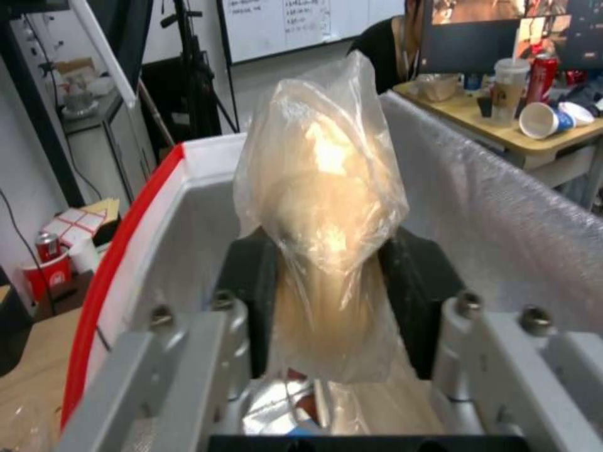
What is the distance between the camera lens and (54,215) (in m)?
1.063

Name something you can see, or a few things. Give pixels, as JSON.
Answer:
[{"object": "plastic-wrapped ball", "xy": [320, 188]}]

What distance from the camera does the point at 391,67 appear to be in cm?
140.5

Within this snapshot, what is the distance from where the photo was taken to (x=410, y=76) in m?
1.423

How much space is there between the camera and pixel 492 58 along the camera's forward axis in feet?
3.315

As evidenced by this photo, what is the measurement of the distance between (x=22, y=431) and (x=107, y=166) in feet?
4.290

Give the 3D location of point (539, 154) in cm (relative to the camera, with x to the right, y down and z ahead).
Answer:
(68.2, -15.7, 87.1)

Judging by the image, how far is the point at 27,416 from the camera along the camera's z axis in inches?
18.28

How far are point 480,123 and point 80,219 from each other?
55.55 inches

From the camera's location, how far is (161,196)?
0.813 feet

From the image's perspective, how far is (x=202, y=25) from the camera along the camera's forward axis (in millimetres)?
2127

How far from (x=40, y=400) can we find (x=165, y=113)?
2.198 metres

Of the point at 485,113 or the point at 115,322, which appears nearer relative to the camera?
the point at 115,322

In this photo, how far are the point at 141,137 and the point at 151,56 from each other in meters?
0.491

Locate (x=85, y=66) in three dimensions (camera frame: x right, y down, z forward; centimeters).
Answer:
(-135.0, -74.7, 187.8)

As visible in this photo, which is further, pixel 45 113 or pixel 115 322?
pixel 45 113

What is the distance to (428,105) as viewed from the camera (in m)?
1.183

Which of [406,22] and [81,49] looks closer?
[406,22]
